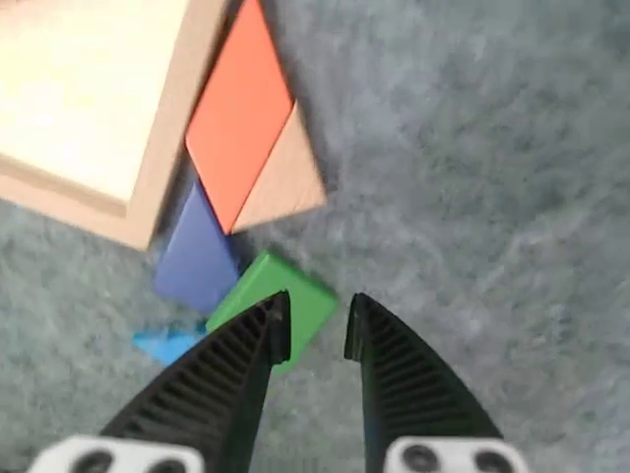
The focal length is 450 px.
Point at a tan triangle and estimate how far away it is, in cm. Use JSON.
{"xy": [287, 186], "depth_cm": 14.4}
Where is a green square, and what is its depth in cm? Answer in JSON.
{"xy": [300, 288], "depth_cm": 15.8}
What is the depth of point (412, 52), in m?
0.13
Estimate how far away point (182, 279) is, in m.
0.16
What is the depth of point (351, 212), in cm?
15.5
